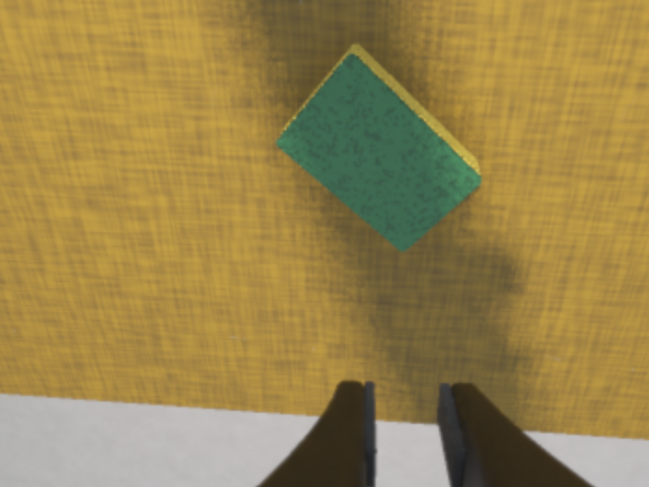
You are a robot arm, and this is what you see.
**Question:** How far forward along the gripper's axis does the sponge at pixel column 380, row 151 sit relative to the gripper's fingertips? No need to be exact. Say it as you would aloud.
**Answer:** twenty-seven centimetres

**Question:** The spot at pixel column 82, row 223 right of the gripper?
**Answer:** no

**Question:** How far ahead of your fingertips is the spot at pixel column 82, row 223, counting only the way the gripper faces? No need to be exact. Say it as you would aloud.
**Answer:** thirty-four centimetres

